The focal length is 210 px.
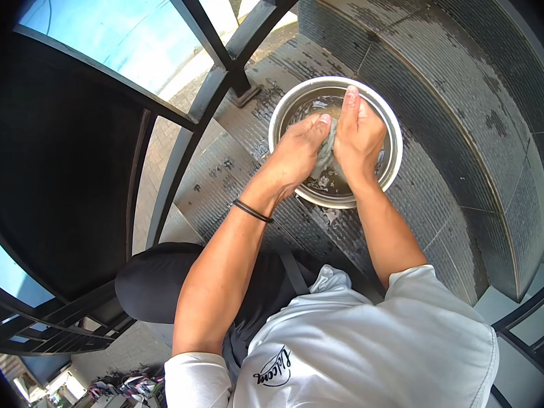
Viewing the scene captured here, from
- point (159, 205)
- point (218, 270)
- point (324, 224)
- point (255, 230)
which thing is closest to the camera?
point (218, 270)

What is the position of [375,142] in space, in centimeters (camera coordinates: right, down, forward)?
(12.9, -7.8, 23.2)

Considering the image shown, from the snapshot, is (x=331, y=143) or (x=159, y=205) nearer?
(x=331, y=143)

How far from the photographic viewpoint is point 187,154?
0.426 meters

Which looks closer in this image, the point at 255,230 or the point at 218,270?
the point at 218,270

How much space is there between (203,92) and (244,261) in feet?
0.970

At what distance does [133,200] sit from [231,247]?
286mm

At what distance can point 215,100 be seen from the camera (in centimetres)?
33.8

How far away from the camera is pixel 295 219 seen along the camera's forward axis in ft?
1.898

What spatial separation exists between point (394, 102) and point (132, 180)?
0.541m

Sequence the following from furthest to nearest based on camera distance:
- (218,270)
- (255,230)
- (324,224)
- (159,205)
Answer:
(159,205)
(324,224)
(255,230)
(218,270)

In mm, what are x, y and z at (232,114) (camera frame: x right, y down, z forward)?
(-85, -192, 413)

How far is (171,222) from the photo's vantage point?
0.791 meters

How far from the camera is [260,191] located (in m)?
0.239

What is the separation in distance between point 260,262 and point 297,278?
0.082 m

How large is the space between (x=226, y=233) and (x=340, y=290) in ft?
0.800

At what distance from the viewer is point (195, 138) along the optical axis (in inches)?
15.65

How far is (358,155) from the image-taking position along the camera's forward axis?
0.246 m

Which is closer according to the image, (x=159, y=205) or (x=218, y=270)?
(x=218, y=270)

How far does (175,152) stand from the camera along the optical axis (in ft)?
1.360

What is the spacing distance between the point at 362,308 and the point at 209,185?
51.3cm

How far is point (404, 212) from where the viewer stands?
38.6cm

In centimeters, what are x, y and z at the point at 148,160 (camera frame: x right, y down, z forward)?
(-164.8, -59.1, 240.5)
